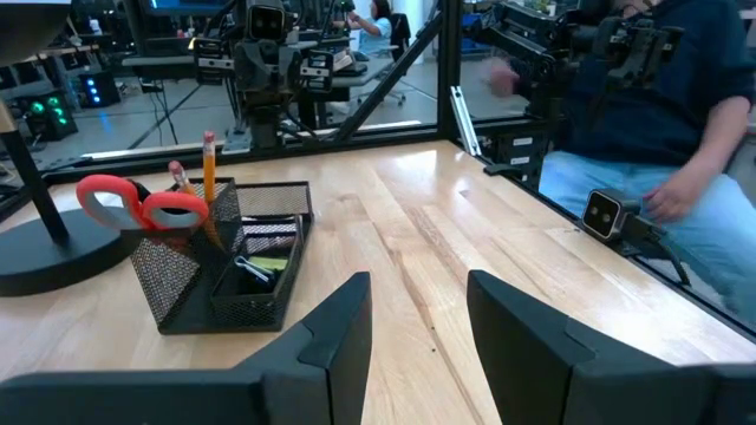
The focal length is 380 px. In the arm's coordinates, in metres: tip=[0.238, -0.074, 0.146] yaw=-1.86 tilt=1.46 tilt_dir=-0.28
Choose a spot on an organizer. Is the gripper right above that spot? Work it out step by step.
Organizer: pixel (177, 283)
Spot straight below the gripper: below the image
Gap right in the image ≈ -0.189 m
Gap up in the image ≈ 0.176 m
Image right, in the arm's axes = (cos(yaw), sin(yaw)) = (cos(-1.86), sin(-1.86)) = (-0.285, -0.958)
Image up, in the arm's axes = (-sin(yaw), cos(yaw)) = (0.958, -0.285)
Move = gap right × image right + gap up × image up = -0.189 × (-0.285, -0.958) + 0.176 × (0.958, -0.285) = (0.222, 0.131) m
New position = tip + move = (0.238, -0.074) + (0.222, 0.131) = (0.460, 0.057) m
Distance to move = √(0.222² + 0.131²) = 0.258 m
Lined up (within 0.02 m)? 0.258 ≥ 0.02, so no
